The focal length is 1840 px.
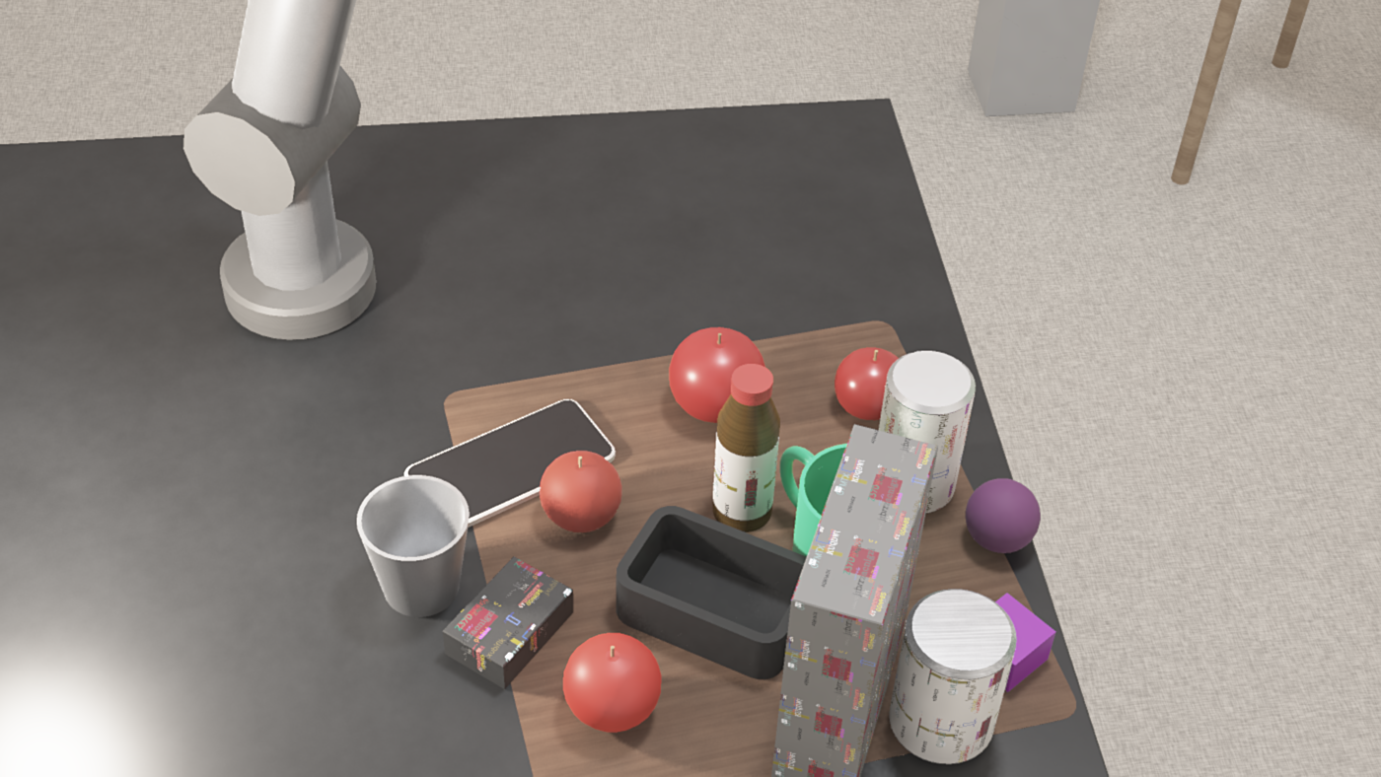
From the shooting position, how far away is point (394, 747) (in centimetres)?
127.8

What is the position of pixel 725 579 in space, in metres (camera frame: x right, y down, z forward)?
(0.026, 0.144, 1.385)

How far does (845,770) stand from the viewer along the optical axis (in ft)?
4.015

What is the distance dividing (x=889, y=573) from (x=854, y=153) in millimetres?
704

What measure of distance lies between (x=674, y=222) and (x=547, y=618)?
478 millimetres

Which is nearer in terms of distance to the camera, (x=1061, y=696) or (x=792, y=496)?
(x=1061, y=696)

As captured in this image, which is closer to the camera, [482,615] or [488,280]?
[482,615]

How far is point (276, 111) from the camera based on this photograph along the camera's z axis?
1401 millimetres

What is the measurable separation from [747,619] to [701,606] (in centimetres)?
3.5

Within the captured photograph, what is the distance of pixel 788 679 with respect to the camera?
1.173 meters

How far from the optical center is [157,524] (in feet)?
4.625

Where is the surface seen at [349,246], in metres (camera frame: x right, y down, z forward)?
(-0.293, -0.123, 1.584)

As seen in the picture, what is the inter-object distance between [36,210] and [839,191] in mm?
729

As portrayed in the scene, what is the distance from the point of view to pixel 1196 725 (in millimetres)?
2139

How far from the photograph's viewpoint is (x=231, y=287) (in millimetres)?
1544

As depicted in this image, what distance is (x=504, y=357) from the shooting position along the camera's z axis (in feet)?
5.070

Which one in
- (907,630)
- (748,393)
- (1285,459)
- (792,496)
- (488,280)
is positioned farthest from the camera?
(1285,459)

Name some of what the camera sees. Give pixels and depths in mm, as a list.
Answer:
- bottle (747, 451): 1353 mm
- box (851, 605): 1113 mm
